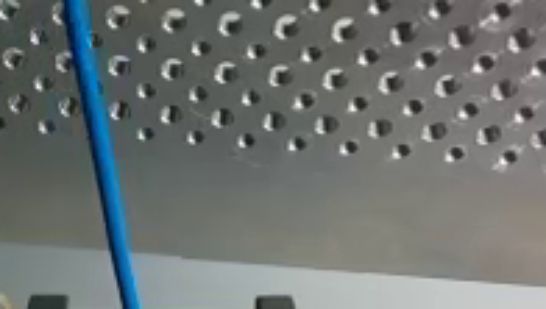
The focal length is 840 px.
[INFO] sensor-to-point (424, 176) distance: 348 mm
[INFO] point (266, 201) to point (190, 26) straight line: 87 mm
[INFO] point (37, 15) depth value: 300 mm
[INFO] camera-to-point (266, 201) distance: 355 mm
